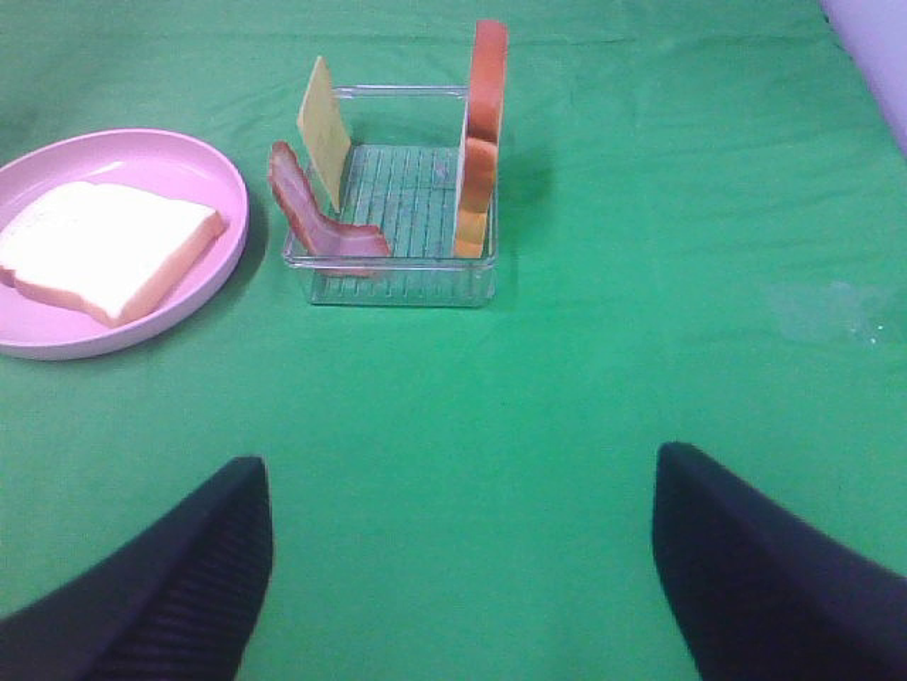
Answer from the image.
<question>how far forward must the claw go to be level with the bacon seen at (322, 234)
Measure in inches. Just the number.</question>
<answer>14.9</answer>
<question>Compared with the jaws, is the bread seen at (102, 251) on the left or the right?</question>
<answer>left</answer>
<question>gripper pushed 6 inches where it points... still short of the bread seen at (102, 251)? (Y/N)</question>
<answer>Y</answer>
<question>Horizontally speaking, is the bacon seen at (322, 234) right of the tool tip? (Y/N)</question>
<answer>N</answer>
